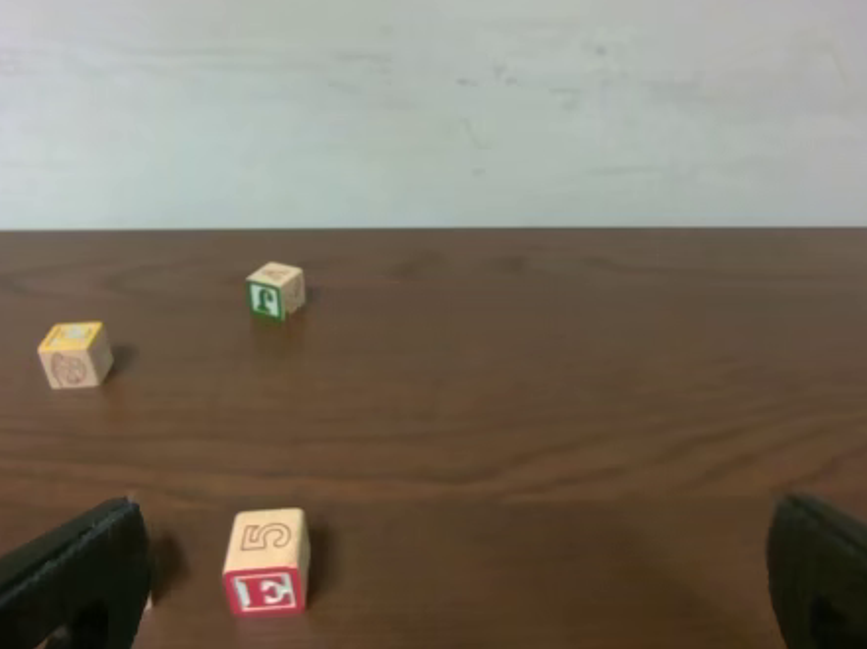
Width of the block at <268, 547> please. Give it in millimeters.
33 mm or so.
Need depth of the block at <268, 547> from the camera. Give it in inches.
Estimated at 10.3 in.
